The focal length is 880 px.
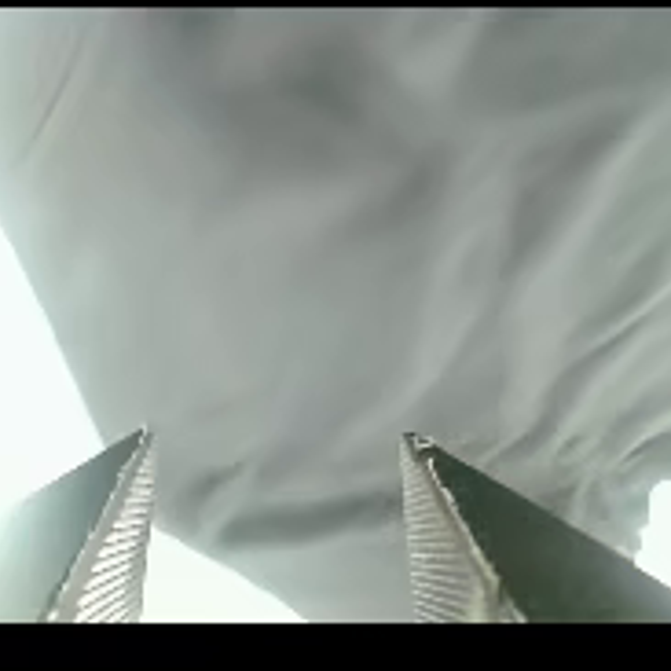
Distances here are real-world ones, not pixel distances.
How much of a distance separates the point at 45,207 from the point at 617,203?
172 mm

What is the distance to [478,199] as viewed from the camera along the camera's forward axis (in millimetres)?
261

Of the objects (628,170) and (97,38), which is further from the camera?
(628,170)

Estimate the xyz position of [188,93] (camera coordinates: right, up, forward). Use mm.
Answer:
(-35, 57, 207)

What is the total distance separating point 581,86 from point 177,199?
0.372ft

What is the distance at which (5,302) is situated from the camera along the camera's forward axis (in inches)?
9.21

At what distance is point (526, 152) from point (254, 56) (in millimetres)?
88

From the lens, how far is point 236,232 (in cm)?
24.1

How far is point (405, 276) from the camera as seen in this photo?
0.274m

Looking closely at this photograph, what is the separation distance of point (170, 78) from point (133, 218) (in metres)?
0.041

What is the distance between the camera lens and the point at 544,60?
0.232 m

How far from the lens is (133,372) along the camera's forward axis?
266 millimetres

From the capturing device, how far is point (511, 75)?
0.232m

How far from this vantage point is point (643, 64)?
9.58 inches

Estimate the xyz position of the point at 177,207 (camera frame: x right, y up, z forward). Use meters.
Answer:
(-0.041, 0.034, 0.229)

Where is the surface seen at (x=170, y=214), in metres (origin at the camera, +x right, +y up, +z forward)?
(-0.043, 0.032, 0.230)

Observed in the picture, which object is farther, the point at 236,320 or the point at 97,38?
the point at 236,320

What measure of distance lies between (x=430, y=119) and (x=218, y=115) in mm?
58

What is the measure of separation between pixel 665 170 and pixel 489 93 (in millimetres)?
74

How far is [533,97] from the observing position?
23.9 cm
